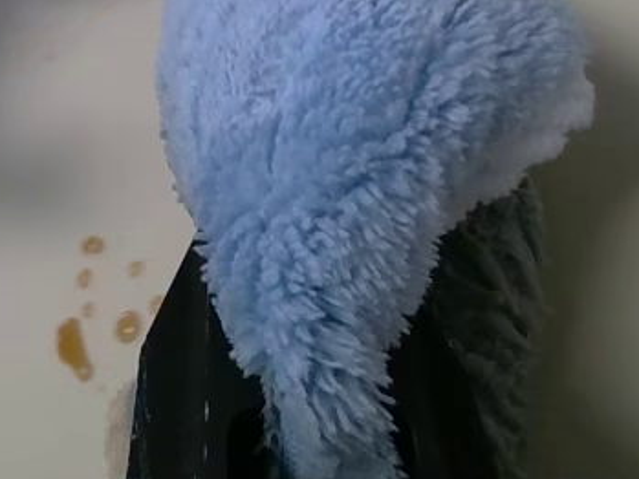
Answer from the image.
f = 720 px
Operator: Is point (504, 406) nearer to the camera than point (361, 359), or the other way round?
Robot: point (361, 359)
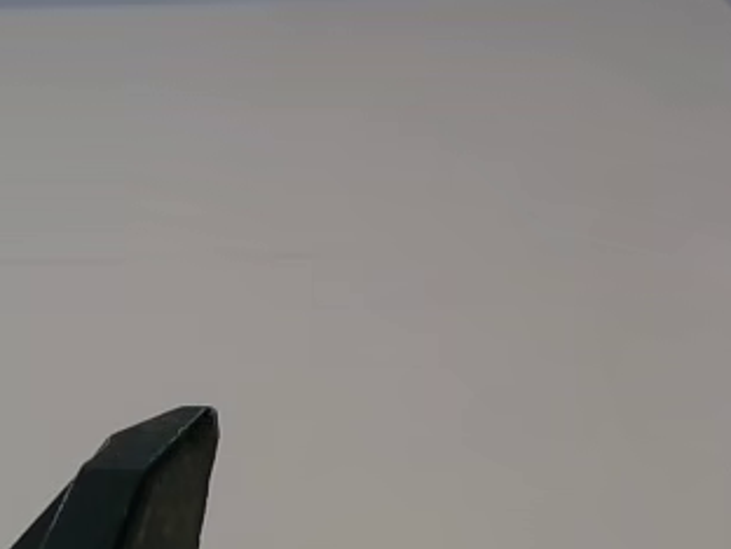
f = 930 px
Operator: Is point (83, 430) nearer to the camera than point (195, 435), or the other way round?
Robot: point (195, 435)
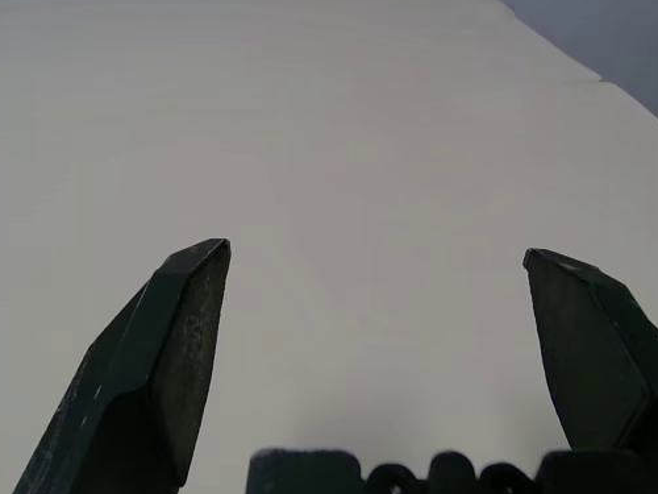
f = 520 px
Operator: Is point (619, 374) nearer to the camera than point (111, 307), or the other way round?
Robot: point (619, 374)
